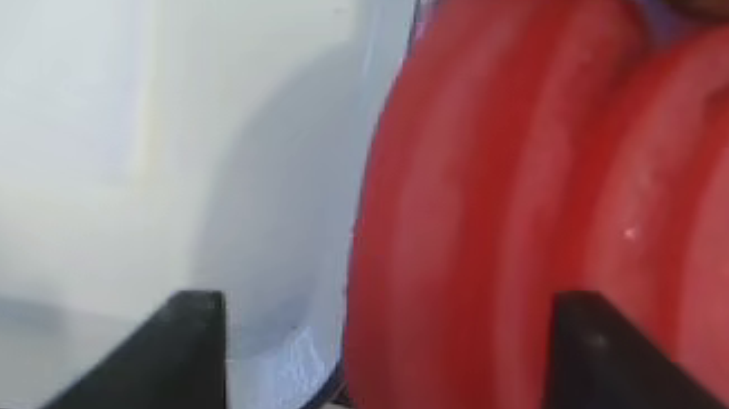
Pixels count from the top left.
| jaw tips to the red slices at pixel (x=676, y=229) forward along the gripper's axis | 0.057 m |
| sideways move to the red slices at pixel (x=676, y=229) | Right 0.048 m |
